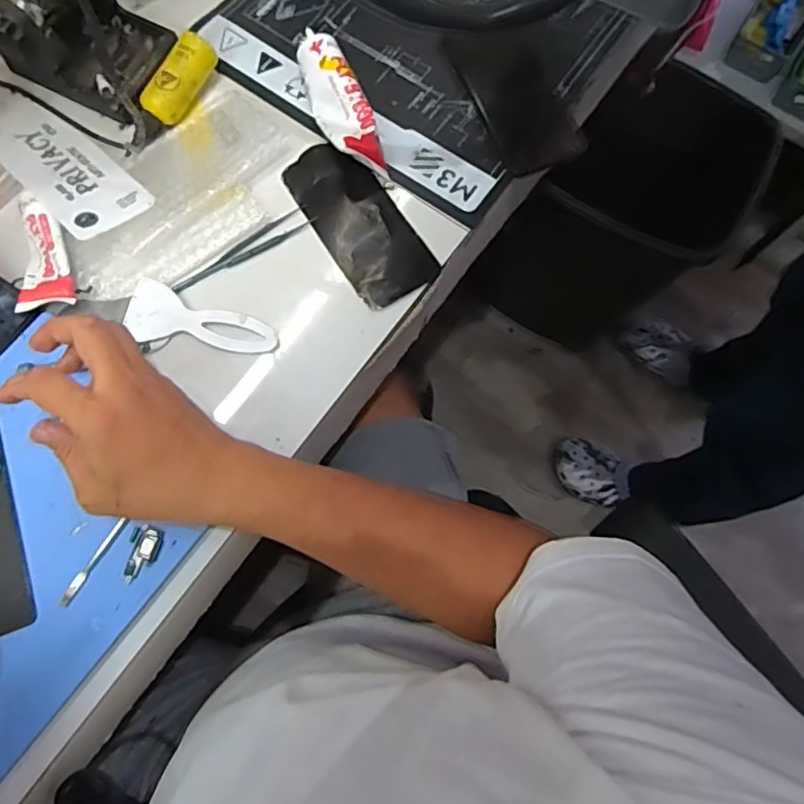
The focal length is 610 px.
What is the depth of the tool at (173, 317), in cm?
49.7
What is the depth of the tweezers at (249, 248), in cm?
51.5
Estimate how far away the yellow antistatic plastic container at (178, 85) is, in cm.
54.3
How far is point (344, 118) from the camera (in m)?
0.523
